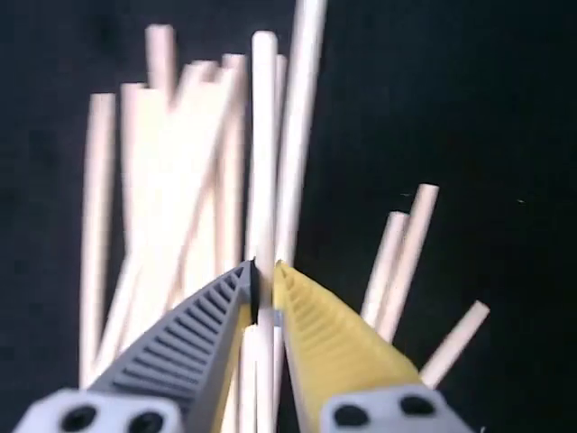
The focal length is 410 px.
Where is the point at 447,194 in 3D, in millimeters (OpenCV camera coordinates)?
(54, -5, 132)

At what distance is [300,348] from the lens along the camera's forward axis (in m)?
0.096

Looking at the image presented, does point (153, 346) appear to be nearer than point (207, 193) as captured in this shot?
Yes

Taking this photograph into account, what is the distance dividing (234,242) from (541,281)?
0.333 feet

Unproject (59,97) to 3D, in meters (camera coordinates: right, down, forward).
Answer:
(-0.074, -0.038, 0.139)

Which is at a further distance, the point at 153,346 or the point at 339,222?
the point at 339,222

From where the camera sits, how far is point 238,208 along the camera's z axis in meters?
0.139

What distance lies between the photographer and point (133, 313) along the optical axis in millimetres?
149

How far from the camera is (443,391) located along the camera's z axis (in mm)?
144

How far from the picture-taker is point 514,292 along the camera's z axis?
0.135 metres

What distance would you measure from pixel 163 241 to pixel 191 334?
0.053m

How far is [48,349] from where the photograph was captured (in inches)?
6.10

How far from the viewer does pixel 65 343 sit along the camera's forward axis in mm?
153

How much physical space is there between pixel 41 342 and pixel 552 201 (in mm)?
185

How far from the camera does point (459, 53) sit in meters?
0.125

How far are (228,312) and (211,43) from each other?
0.084m

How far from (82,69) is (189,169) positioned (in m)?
0.048

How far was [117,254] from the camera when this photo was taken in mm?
145

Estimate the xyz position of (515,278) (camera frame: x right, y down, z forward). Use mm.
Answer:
(77, 22, 134)

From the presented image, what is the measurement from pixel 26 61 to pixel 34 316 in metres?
0.091
